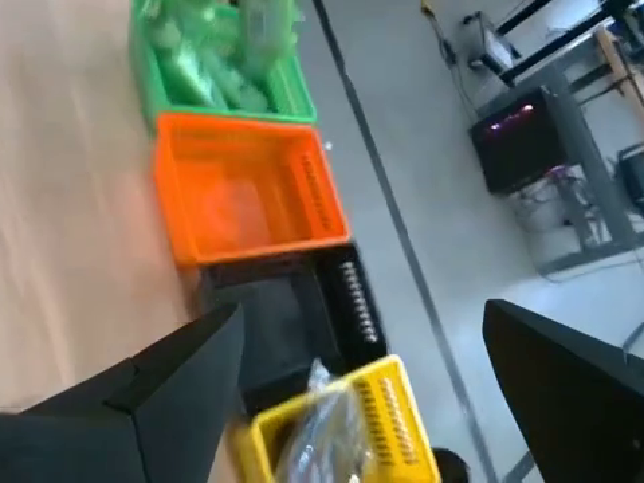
Prompt: Estimate the camera's range to pixel (101, 48). I need it in cm.
Response: 36.3 centimeters

Prompt: Estimate the camera's range to pixel (423, 117). I need it in cm.
Response: 244.9 centimeters

Prompt: Estimate the camera's range to pixel (311, 35). I need it in cm.
Response: 203.8 centimeters

Prompt: Estimate the camera's range to pixel (495, 193). I need it in cm.
Response: 267.1 centimeters

Prompt: Estimate the camera's range to pixel (234, 22). I need it in cm.
Response: 40.0 centimeters

